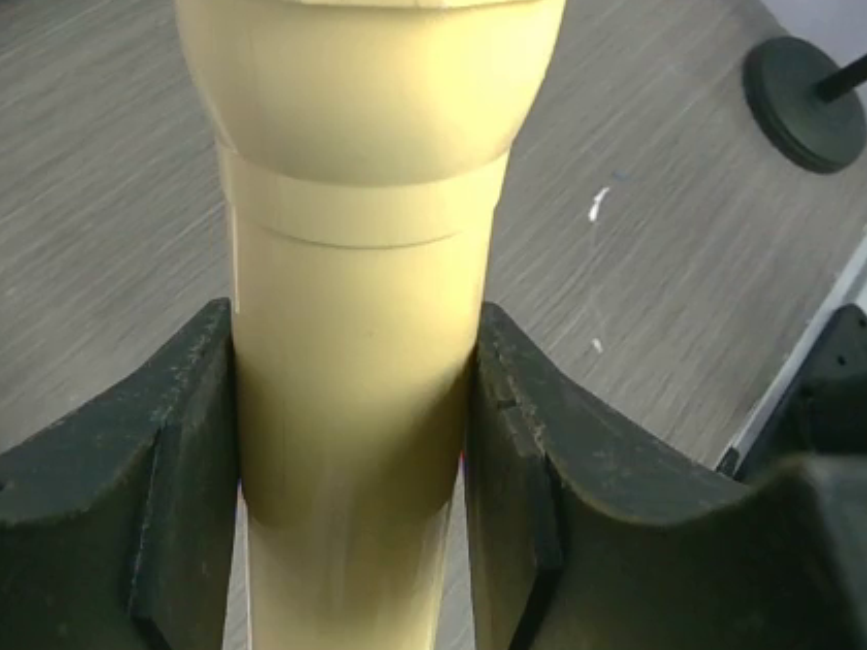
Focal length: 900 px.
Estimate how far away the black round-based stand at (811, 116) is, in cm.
64.0
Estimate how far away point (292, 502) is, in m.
0.117
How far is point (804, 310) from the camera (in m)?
0.579
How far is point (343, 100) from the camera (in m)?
0.085
